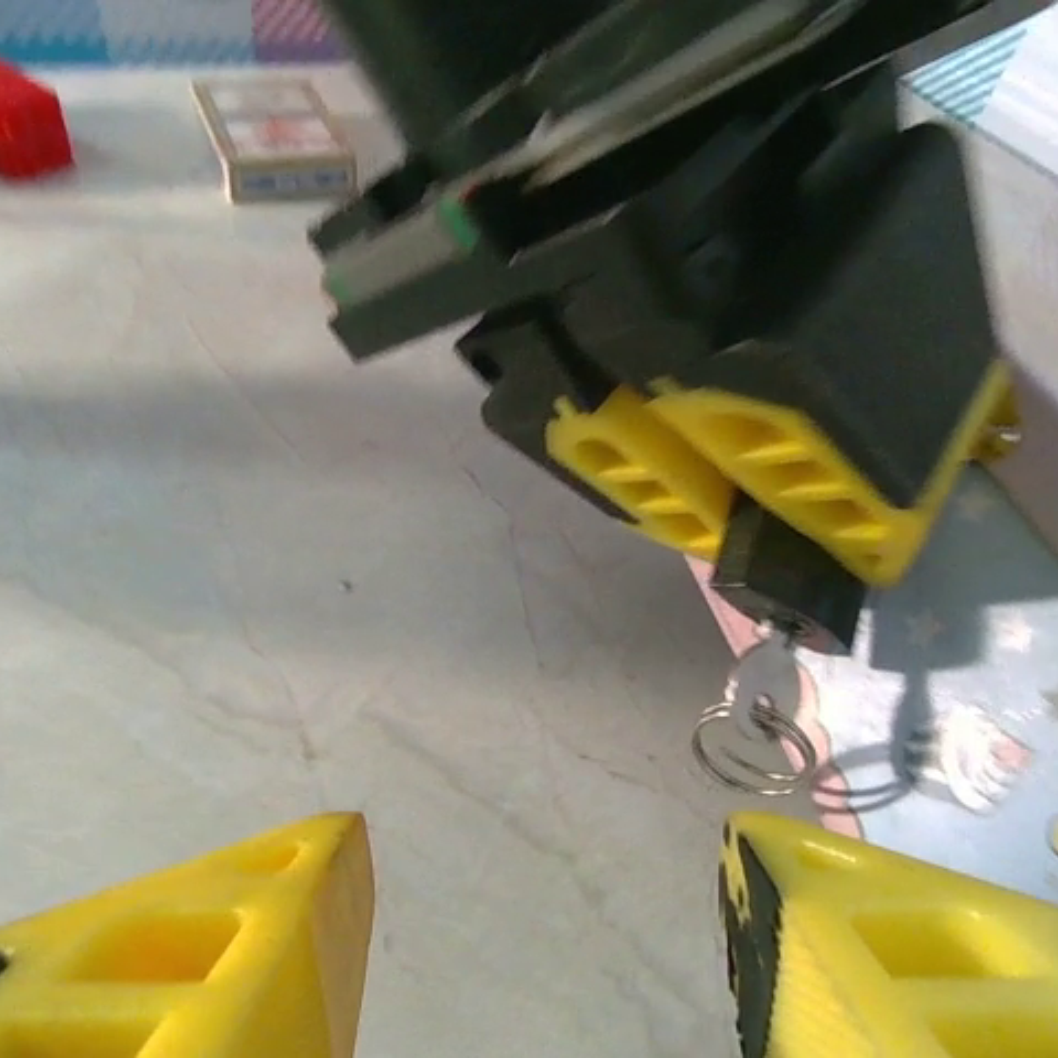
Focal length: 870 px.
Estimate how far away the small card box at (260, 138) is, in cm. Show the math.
Real size: about 6.0 cm
Edges: (212, 141), (344, 135)
Size in the image = sqrt((344 - 212)^2 + (141 - 135)^2) = 132 px
Depth = focal length * real size / size in the image = 870 * 6.0 / 132 = 39.5 cm
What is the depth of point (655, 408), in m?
0.118
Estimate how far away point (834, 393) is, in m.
0.102
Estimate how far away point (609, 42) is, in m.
0.086
